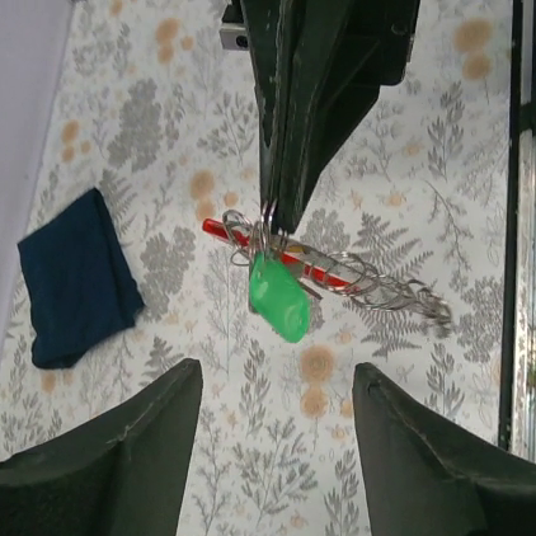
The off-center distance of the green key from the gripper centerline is 2 millimetres to the right.
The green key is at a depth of 183 millimetres.
